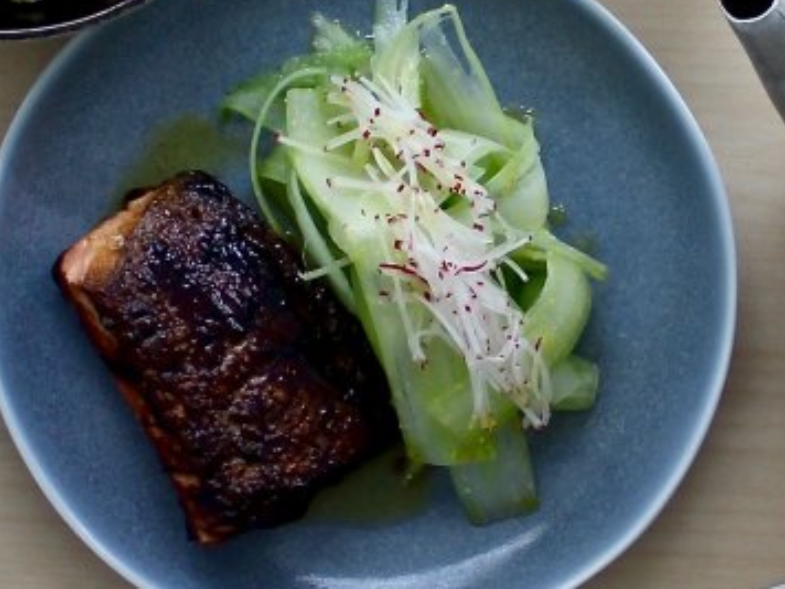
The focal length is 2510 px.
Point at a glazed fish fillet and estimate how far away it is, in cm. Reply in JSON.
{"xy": [226, 354], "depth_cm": 80.3}
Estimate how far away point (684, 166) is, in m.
0.830
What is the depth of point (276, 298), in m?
0.808
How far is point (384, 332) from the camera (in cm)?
81.2
